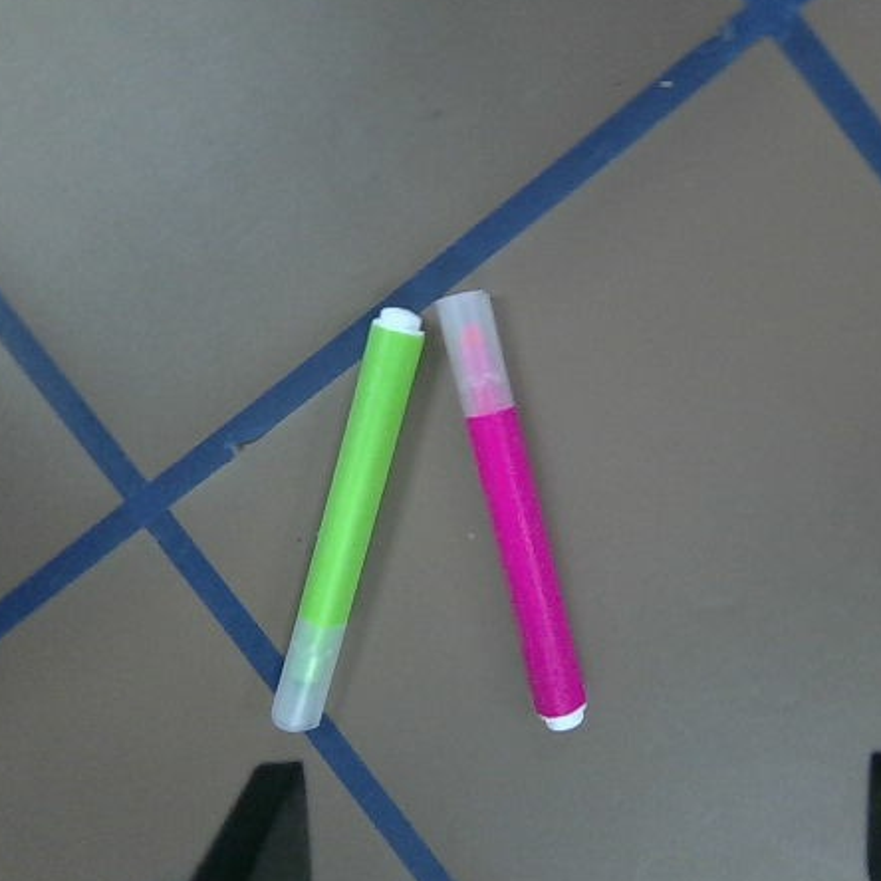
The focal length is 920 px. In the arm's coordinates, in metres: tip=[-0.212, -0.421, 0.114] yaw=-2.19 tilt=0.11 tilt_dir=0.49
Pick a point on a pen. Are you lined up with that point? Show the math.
Pen: pixel (467, 322)
Spot straight below the gripper: (592, 608)
Error right in the image ≈ -0.035 m
Error up in the image ≈ 0.087 m
Image right, in the arm's axes = (cos(yaw), sin(yaw)) = (cos(-2.19), sin(-2.19)) = (-0.580, -0.814)
Image up, in the arm's axes = (-sin(yaw), cos(yaw)) = (0.814, -0.580)
Move = error right * image right + error up * image up = -0.035 * (-0.580, -0.814) + 0.087 * (0.814, -0.580) = (0.091, -0.022) m
New position = tip + move = (-0.212, -0.421) + (0.091, -0.022) = (-0.121, -0.443) m
Length of the move = sqrt(0.091^2 + (-0.022)^2) = 0.094 m
Lined up (within 0.02 m)? 0.094 >= 0.02, so no
